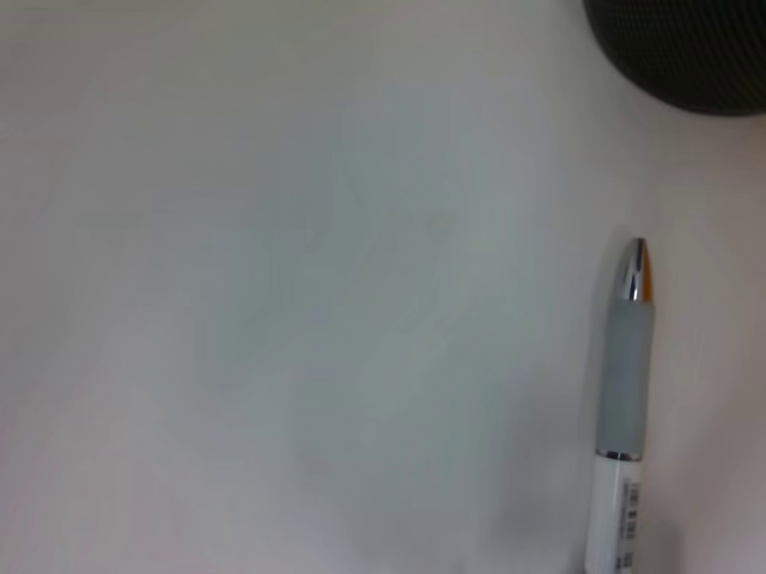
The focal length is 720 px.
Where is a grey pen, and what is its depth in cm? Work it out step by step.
Pixel: (613, 520)
Edges: (599, 404), (645, 408)
Apparent span = sqrt((645 - 599)**2 + (408 - 404)**2) = 46 px
Physical span ~ 1.1 cm
Depth = focal length * physical span / apparent span = 720 * 1.1 / 46 = 17.2 cm
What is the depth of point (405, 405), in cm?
20.0
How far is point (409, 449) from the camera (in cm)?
19.9
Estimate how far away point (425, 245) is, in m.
0.201
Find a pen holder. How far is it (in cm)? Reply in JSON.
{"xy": [695, 53], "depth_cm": 15.8}
